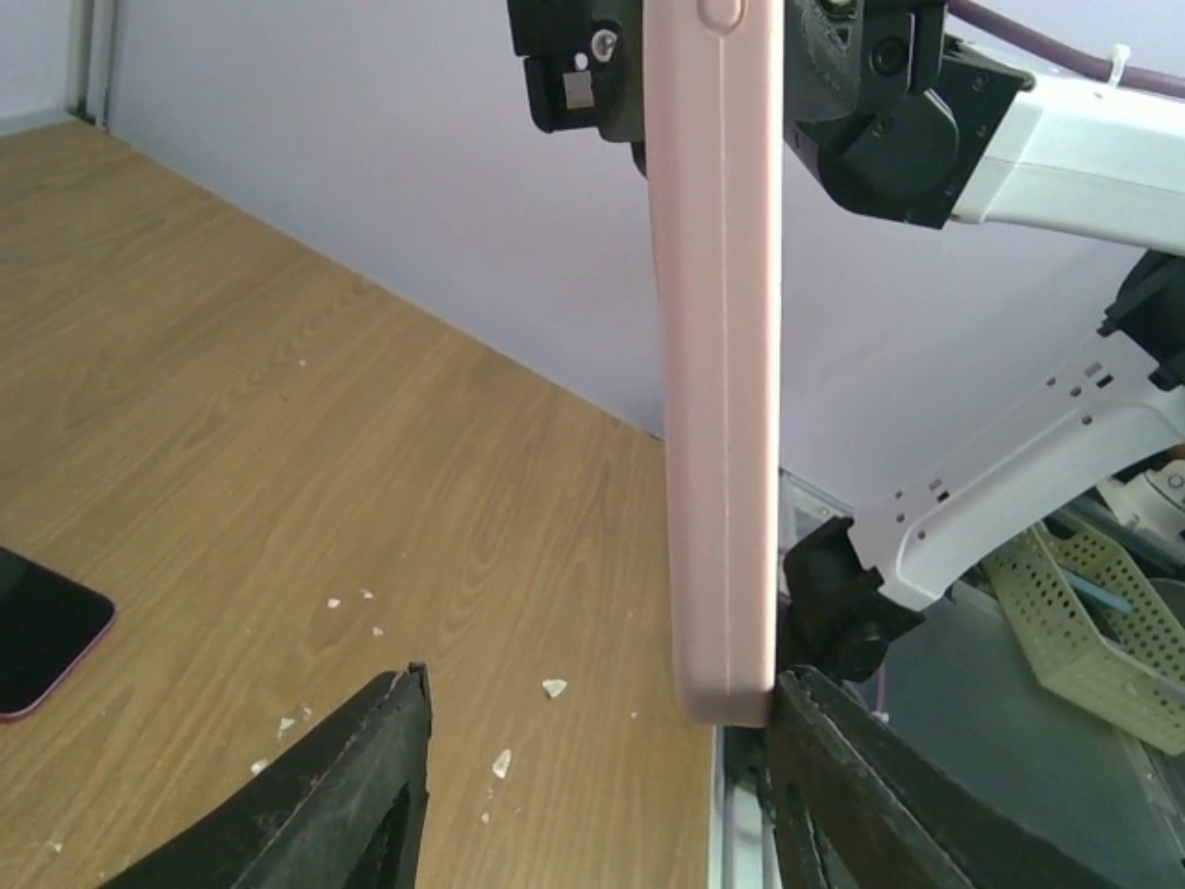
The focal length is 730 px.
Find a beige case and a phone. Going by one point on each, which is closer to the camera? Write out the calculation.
Beige case: at (713, 50), depth ≈ 6.6 cm
Phone: at (56, 619), depth ≈ 35.1 cm
Compare the depths: 6.6 < 35.1
Answer: beige case
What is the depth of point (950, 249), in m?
0.66
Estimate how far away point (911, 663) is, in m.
0.69
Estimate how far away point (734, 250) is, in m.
0.07
